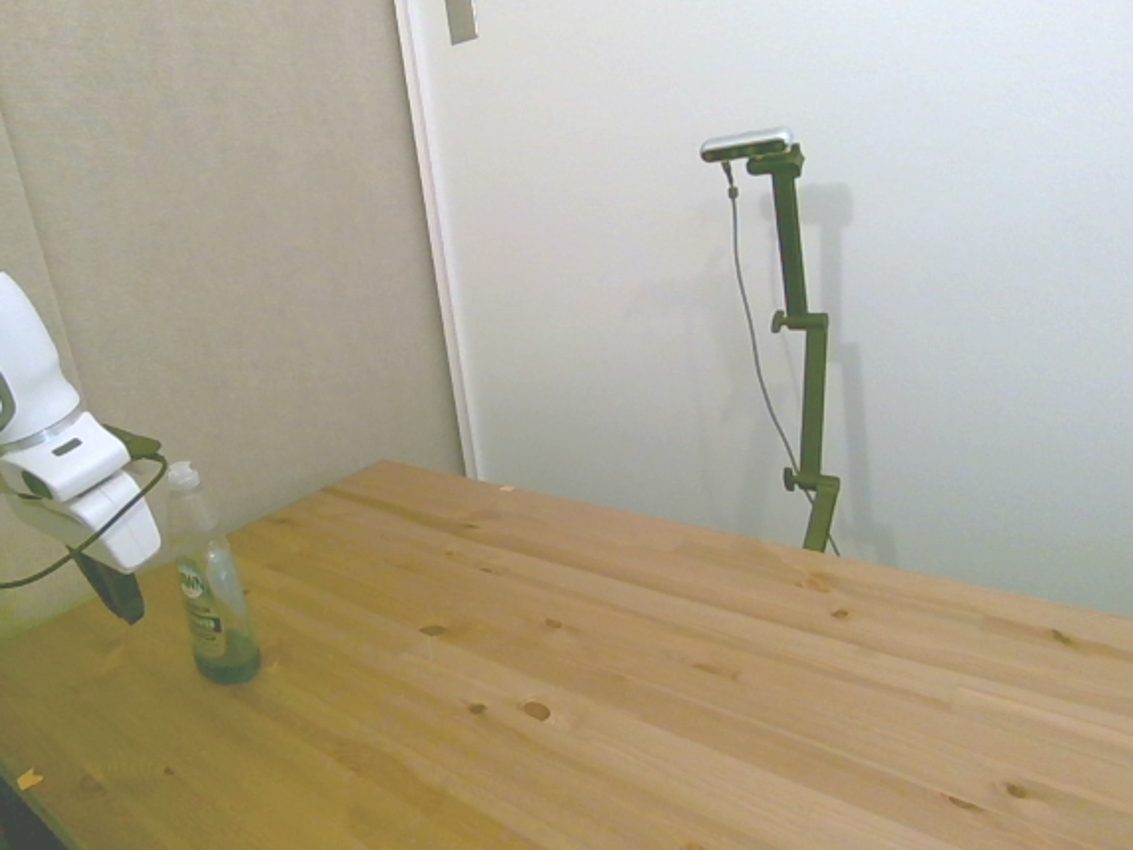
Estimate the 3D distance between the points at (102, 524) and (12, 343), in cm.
15.4
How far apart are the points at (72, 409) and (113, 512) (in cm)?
9.6
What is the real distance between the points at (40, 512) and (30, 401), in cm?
13.5
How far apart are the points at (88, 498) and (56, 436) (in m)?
0.060
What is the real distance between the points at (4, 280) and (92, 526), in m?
0.201
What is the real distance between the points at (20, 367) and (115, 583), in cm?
22.1
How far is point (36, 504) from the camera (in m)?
0.691
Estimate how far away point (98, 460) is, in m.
0.619
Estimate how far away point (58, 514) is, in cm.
66.7
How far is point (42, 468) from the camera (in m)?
0.606
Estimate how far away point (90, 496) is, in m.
0.616
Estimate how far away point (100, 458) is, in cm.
62.0
